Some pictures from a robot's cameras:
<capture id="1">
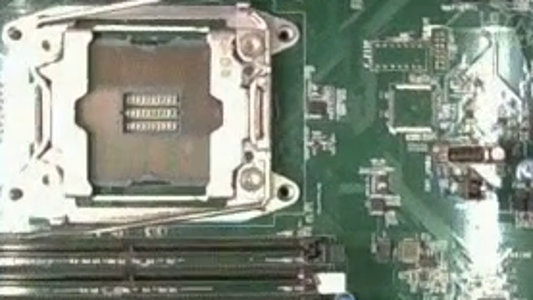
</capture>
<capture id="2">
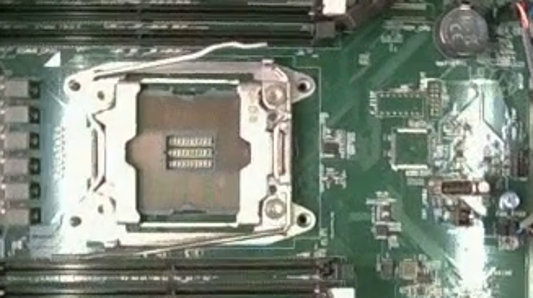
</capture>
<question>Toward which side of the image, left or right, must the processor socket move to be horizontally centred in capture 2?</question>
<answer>Right.</answer>
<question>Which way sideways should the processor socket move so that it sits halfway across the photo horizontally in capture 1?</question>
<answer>Right.</answer>
